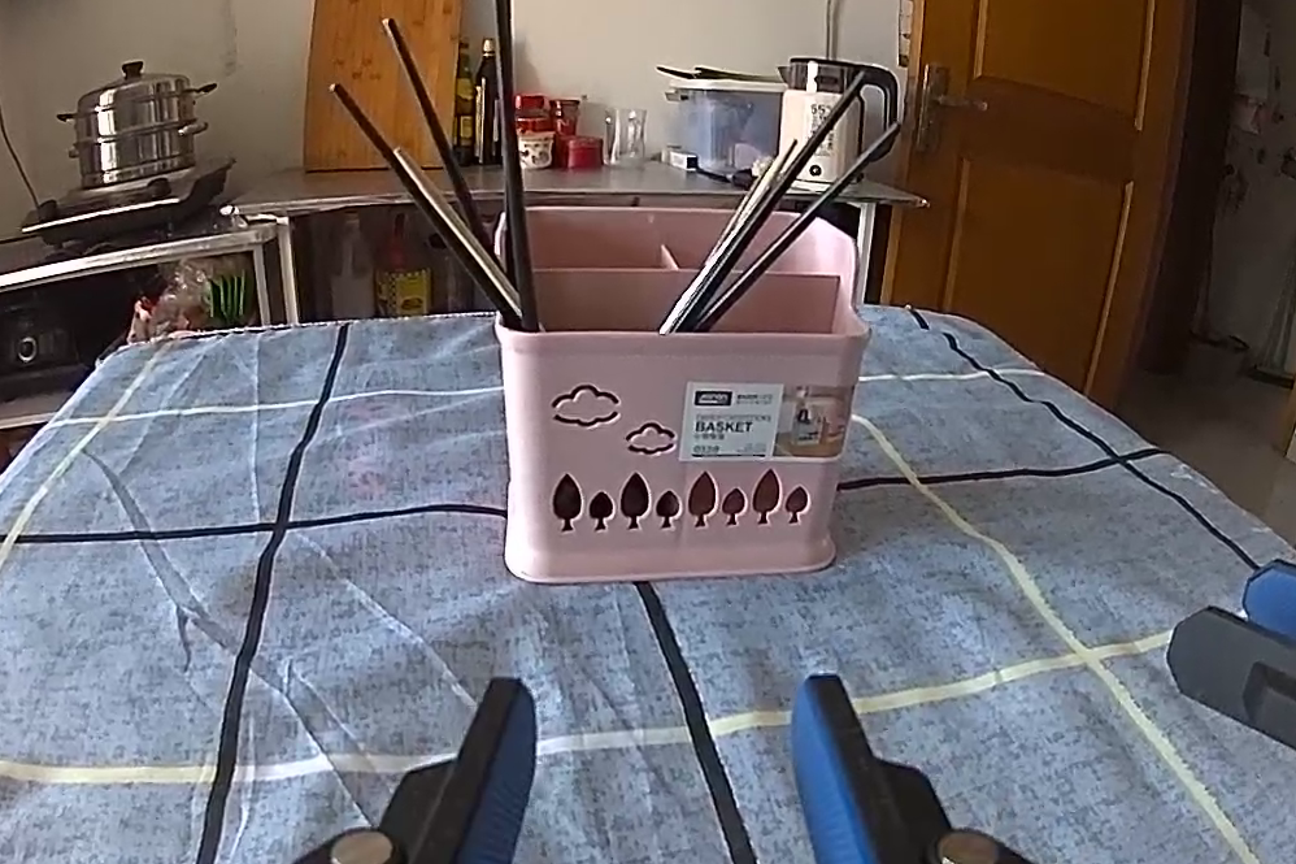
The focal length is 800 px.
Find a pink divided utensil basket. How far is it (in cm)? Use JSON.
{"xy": [659, 452], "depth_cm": 32.0}
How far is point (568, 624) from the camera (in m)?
0.310
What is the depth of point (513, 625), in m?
0.303
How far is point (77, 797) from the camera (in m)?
0.204
